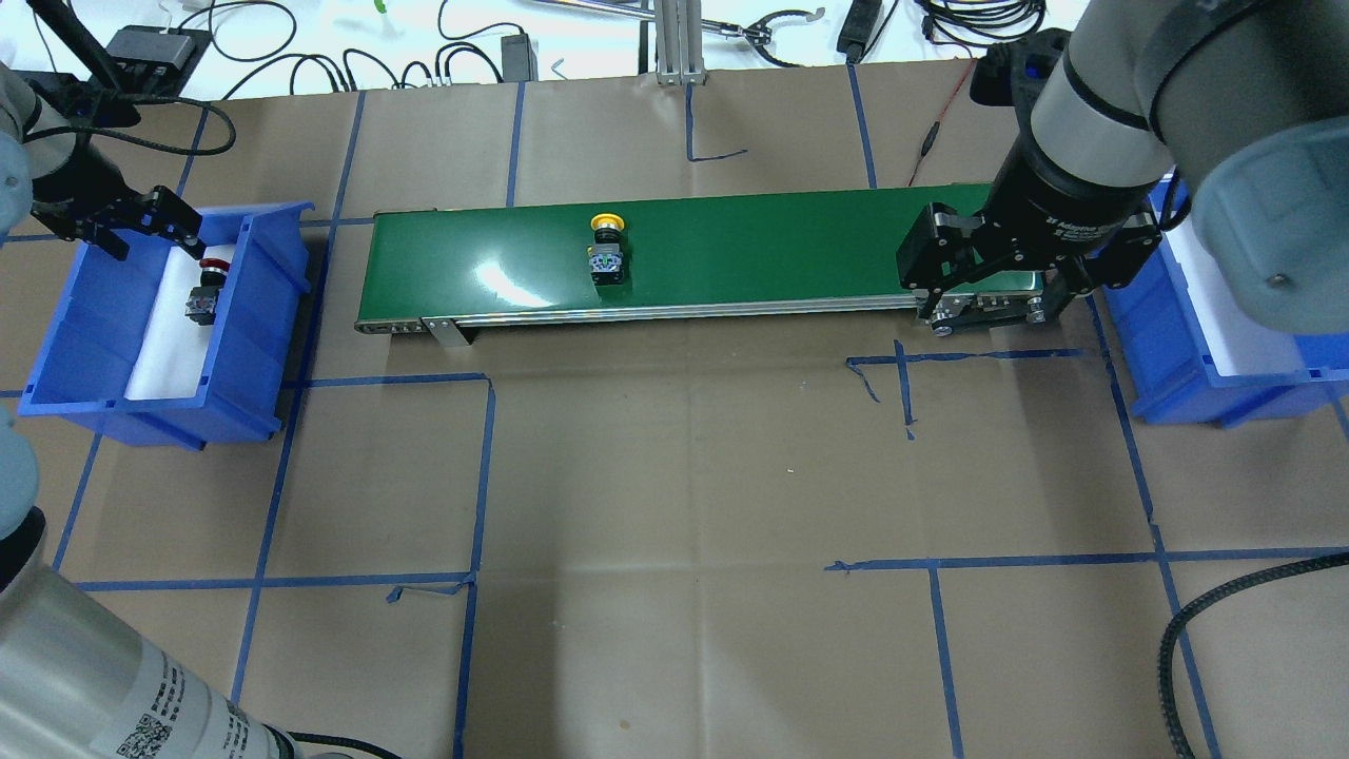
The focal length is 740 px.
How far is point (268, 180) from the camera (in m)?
1.04
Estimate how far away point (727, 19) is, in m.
1.22
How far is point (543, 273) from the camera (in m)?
0.87
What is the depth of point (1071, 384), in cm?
84.9
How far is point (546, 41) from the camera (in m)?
1.23
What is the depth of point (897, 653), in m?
0.74
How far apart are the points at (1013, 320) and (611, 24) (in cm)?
82.2
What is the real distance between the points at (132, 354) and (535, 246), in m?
0.50
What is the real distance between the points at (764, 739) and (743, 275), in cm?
49.2
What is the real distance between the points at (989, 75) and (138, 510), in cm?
96.9
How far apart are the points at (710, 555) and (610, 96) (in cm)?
67.8
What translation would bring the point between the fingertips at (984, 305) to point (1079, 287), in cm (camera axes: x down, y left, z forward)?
-0.7, -4.5, -4.7
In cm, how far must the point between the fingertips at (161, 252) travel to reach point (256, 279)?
10.6
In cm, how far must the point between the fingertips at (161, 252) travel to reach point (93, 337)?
12.5
